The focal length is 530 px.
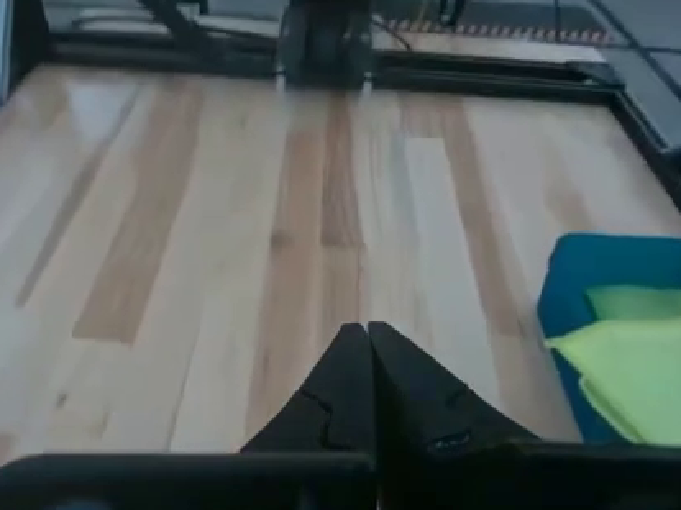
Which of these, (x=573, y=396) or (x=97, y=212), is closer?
(x=573, y=396)

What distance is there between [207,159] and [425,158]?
0.229 m

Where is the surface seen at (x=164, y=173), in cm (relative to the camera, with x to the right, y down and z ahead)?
(-17.3, -8.1, 51.5)

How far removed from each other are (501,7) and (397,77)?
9.232 feet

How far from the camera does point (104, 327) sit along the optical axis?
0.380m

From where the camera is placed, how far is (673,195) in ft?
1.845

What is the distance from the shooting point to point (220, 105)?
61.0cm

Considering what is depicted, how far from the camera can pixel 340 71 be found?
25.41 inches

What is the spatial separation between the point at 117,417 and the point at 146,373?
0.117 ft

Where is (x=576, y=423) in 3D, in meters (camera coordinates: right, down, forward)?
(0.158, 0.114, 0.367)

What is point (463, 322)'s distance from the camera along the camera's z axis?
0.420 metres

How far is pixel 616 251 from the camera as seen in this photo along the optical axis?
0.414m

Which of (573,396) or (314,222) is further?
(314,222)

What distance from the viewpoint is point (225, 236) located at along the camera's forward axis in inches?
18.11

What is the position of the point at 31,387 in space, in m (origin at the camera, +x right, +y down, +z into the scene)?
(-0.206, 0.089, 0.341)

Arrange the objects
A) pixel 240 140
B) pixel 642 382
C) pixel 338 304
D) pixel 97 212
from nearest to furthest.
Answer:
1. pixel 642 382
2. pixel 338 304
3. pixel 97 212
4. pixel 240 140

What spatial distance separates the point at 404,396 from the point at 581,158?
0.602 m

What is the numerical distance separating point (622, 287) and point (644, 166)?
241 millimetres

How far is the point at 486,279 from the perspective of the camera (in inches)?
17.90

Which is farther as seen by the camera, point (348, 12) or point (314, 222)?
point (348, 12)

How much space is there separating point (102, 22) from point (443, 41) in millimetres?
486

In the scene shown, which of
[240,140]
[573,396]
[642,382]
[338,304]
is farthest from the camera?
[240,140]

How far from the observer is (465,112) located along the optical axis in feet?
2.135
